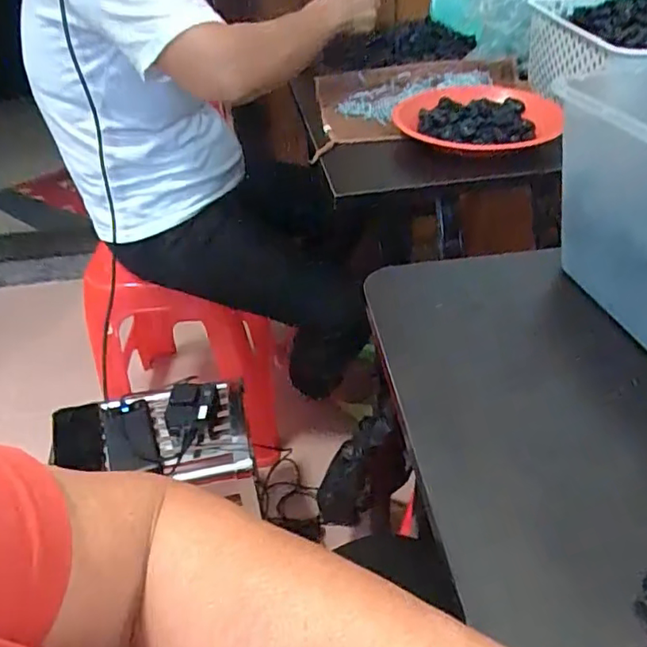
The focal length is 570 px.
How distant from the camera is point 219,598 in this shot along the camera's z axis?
24.9 cm

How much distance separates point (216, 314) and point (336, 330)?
0.480 meters

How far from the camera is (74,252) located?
6.095 feet

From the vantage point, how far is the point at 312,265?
1.054 meters

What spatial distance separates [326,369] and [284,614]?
0.919 meters

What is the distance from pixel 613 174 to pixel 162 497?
34.1 centimetres

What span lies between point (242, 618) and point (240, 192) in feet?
2.834

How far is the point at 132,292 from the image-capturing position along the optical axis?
1.027 meters

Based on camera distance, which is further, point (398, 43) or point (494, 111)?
point (398, 43)

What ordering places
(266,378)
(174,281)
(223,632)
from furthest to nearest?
(266,378) → (174,281) → (223,632)

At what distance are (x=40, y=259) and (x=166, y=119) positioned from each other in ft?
3.908

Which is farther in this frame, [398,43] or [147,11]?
[398,43]

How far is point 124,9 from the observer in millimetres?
682

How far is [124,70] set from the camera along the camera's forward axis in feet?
2.382

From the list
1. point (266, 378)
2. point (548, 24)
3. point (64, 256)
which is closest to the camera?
point (548, 24)

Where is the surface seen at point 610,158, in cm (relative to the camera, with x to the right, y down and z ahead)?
(18.6, -10.7, 37.2)

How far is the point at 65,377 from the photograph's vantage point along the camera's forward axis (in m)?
1.721

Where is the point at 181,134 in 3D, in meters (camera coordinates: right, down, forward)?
(-0.228, -0.304, 0.922)

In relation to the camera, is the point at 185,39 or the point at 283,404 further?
the point at 283,404

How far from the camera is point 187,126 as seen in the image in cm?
92.3

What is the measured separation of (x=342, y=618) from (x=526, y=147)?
0.566 meters

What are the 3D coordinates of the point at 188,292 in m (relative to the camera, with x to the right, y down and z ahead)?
(-0.237, -0.054, 1.005)

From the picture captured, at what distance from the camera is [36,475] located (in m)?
0.244
